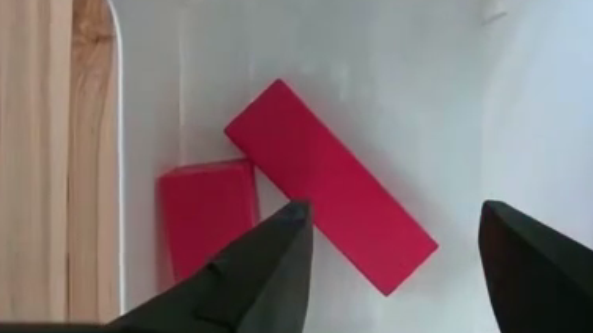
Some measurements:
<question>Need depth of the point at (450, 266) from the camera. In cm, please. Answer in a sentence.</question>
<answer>From the viewpoint of this photo, the point at (450, 266) is 21.6 cm away.</answer>
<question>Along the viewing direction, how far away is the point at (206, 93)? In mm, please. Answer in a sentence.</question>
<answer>The estimated depth of the point at (206, 93) from the camera is 207 mm.</answer>
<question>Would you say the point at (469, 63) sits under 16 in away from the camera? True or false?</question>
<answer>True</answer>
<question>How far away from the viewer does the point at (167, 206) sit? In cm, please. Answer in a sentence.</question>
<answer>Seen from the camera, the point at (167, 206) lies at a depth of 18.3 cm.</answer>
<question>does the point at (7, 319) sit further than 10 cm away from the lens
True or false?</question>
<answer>True</answer>
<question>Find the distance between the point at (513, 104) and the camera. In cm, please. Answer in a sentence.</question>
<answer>The point at (513, 104) appears at a camera distance of 19.8 cm.</answer>
